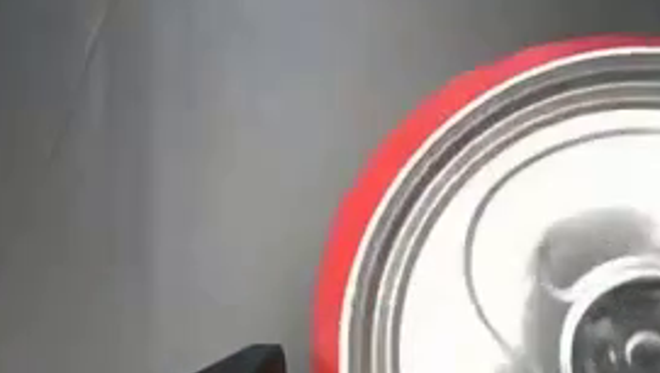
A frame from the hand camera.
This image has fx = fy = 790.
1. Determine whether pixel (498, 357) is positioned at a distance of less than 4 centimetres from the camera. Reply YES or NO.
NO
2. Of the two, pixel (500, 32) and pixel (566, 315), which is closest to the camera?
pixel (566, 315)
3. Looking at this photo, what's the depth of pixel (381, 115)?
19.6 centimetres
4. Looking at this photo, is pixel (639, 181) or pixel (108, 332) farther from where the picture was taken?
pixel (108, 332)
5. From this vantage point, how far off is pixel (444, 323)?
6.7 centimetres
